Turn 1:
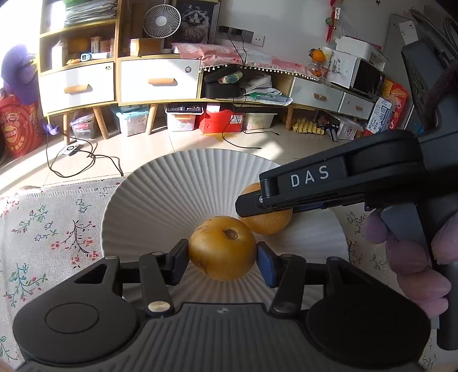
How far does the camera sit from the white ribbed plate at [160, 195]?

19.1 cm

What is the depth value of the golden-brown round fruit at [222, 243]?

13.1 cm

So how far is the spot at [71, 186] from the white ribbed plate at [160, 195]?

12.5 cm

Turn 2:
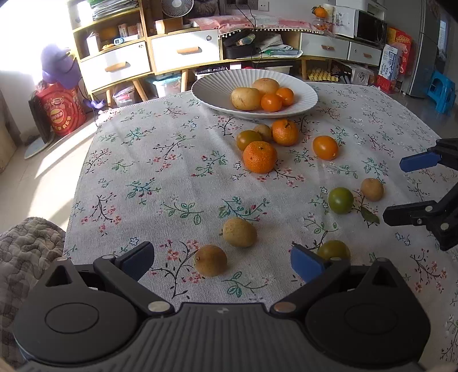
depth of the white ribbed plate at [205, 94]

31.5 cm

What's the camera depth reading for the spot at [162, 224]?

18.7 cm

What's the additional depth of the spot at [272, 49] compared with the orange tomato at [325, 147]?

77.8 cm

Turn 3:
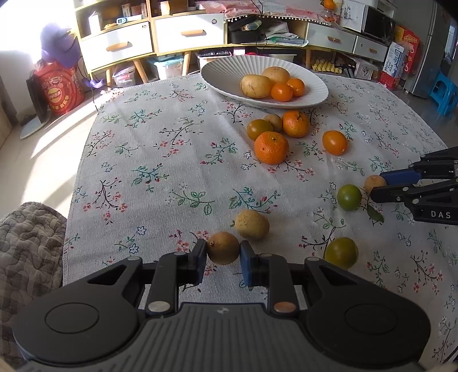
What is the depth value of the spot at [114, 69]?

89.4 cm

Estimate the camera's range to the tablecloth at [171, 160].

22.2 cm

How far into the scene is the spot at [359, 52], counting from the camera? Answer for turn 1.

95.2 cm

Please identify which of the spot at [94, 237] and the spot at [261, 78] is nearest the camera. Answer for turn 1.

the spot at [94, 237]

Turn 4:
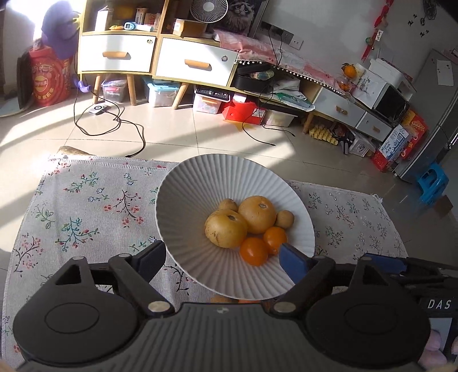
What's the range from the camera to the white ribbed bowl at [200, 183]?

27.8 cm

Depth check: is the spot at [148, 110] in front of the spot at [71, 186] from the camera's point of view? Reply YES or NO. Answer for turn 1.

NO

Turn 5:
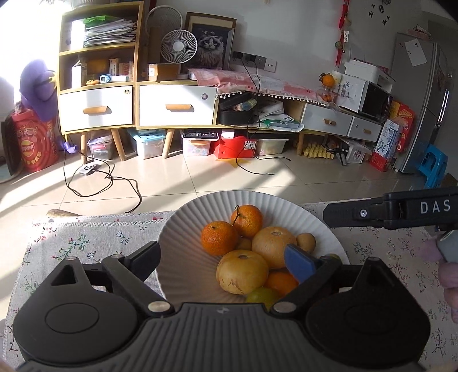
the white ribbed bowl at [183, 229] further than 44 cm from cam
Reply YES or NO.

NO

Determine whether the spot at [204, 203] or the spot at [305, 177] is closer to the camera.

the spot at [204, 203]

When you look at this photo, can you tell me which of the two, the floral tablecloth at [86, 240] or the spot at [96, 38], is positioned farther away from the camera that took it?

the spot at [96, 38]

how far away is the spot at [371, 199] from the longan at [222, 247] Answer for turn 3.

17.6 cm

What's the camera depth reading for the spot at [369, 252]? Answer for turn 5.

26.5 cm

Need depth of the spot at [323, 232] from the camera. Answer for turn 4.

32.7 cm

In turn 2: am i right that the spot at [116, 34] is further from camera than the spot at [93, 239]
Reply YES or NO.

YES

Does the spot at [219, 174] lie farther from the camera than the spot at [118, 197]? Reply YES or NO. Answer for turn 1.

YES

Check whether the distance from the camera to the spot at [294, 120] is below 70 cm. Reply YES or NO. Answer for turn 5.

NO

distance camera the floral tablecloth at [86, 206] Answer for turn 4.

22.2 cm

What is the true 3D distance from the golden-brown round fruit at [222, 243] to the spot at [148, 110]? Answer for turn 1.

95.8 cm

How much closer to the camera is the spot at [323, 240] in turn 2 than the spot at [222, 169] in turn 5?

86.8 cm

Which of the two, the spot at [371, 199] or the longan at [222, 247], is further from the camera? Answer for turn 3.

the spot at [371, 199]

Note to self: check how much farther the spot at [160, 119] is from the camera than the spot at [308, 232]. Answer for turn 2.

13.6 cm

